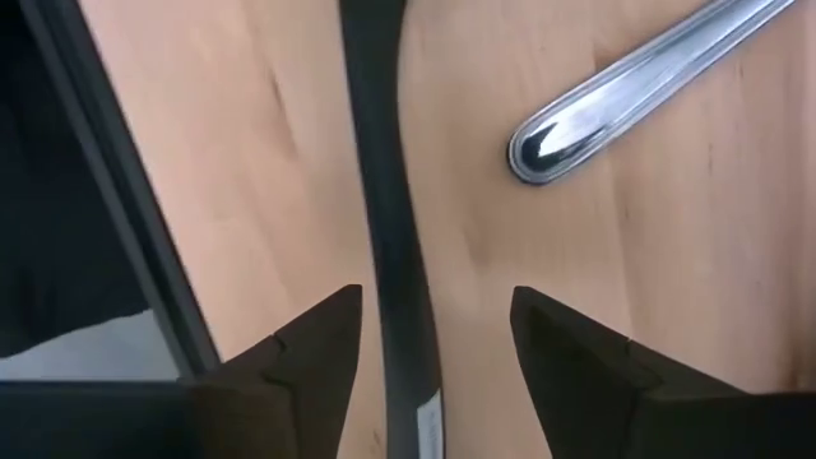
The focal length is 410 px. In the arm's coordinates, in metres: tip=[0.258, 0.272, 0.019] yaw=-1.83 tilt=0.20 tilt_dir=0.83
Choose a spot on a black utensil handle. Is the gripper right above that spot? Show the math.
Black utensil handle: pixel (389, 255)
Going straight down, the gripper lands at: (452, 263)
Gap right in the picture ≈ -0.018 m
Gap up in the picture ≈ 0.007 m
Picture right, in the arm's axes = (cos(yaw), sin(yaw)) = (cos(-1.83), sin(-1.83)) = (-0.256, -0.967)
Picture up, in the arm's axes = (-sin(yaw), cos(yaw)) = (0.967, -0.256)
Move = gap right × picture right + gap up × picture up = -0.018 × (-0.256, -0.967) + 0.007 × (0.967, -0.256) = (0.011, 0.016) m
New position = tip + move = (0.258, 0.272) + (0.011, 0.016) = (0.269, 0.288) m
Distance to move = √(0.011² + 0.016²) = 0.019 m
Lined up (within 0.02 m)? 0.019 < 0.02, so yes
